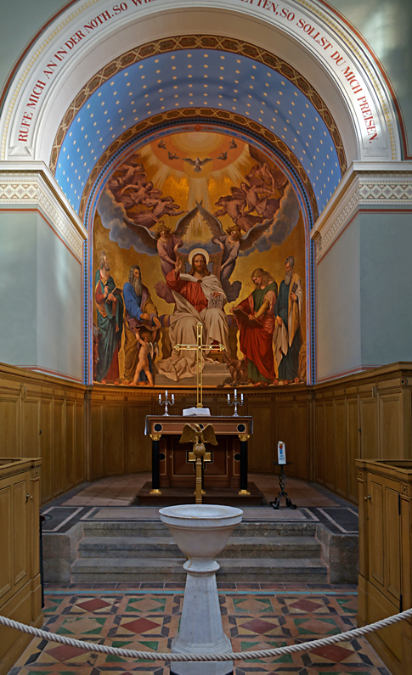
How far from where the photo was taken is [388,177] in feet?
29.5

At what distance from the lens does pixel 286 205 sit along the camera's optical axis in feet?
43.0

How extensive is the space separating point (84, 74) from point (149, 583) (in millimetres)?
7941

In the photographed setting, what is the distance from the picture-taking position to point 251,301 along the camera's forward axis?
13780mm

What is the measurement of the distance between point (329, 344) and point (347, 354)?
1.24 metres

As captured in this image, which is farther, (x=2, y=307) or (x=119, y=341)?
(x=119, y=341)

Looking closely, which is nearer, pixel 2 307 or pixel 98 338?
pixel 2 307

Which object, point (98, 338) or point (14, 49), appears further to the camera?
point (98, 338)

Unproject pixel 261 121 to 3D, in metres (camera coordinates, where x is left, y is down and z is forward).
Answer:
(-1.16, -4.52, 12.20)

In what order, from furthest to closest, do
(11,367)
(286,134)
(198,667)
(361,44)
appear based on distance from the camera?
(286,134)
(361,44)
(11,367)
(198,667)

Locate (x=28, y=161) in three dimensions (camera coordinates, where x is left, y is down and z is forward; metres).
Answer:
(2.71, -2.69, 8.85)

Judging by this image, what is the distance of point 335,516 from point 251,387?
5687 millimetres

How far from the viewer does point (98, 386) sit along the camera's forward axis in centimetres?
1214

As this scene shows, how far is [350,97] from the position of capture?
30.1 ft

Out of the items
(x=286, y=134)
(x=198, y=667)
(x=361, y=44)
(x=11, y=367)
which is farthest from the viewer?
(x=286, y=134)

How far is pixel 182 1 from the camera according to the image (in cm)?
940

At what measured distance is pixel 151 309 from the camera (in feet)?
45.4

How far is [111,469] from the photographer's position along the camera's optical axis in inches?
494

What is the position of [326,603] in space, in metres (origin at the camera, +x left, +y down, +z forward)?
(-1.23, 2.72, 5.99)

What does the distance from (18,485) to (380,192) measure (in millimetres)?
6782

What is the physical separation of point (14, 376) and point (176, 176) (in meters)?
7.50

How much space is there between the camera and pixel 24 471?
5282mm

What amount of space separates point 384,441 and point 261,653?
16.6ft
